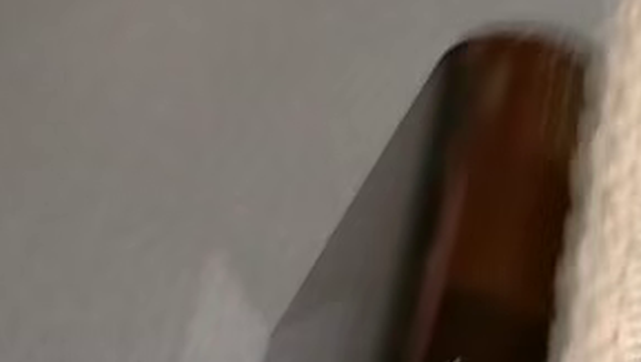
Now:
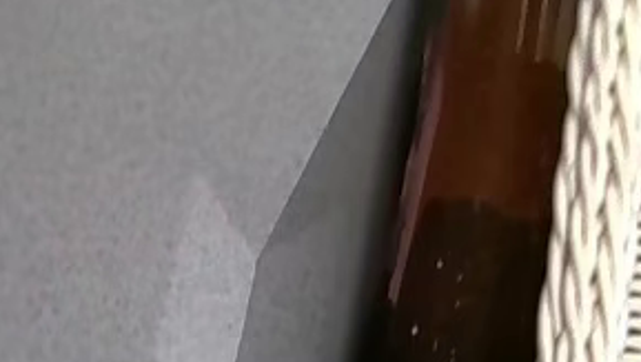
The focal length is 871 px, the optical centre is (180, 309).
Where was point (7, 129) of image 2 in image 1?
[35, 199]
